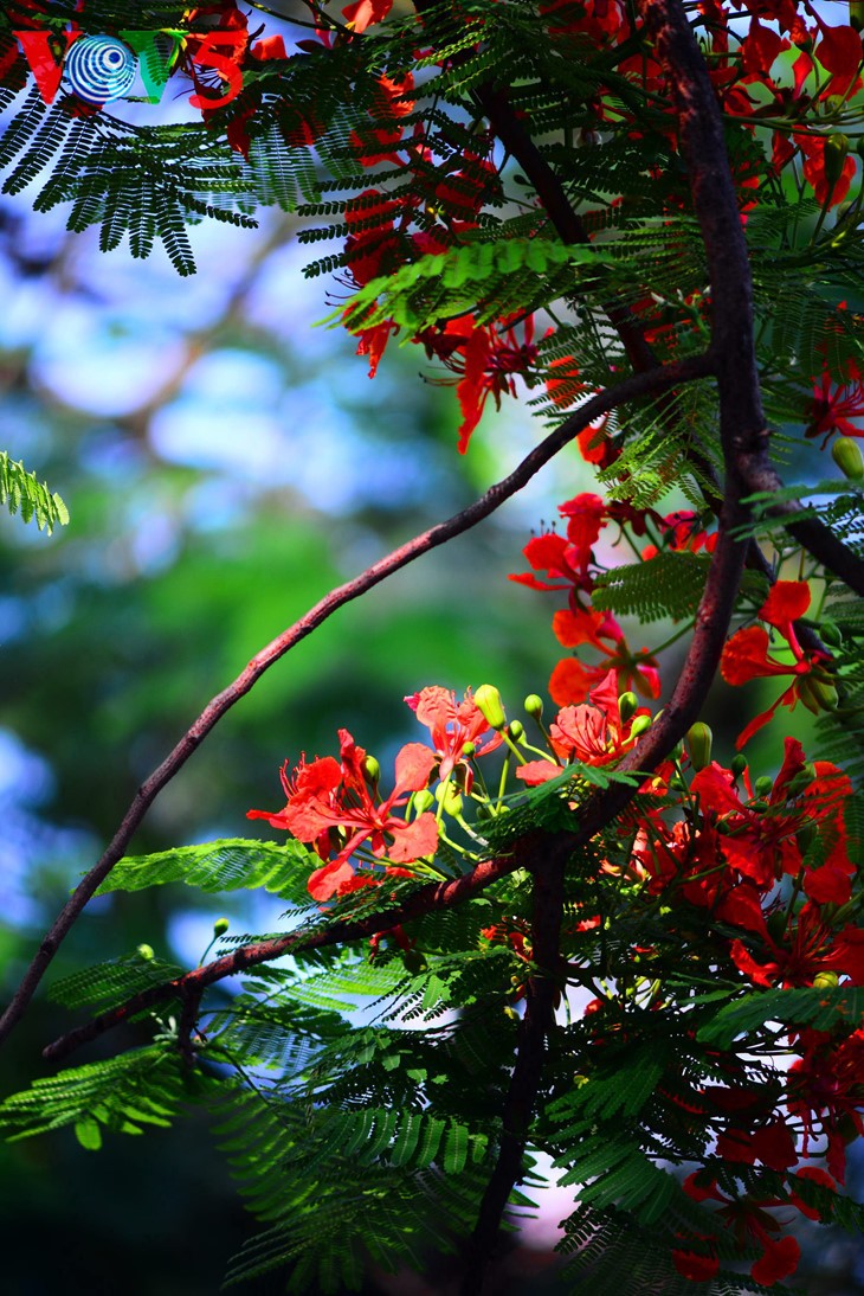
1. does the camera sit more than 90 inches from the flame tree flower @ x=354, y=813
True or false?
False
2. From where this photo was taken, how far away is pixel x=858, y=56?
Around 40.9 inches
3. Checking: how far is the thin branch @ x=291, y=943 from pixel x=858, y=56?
Around 21.5 inches
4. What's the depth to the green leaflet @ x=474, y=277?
Around 31.6 inches
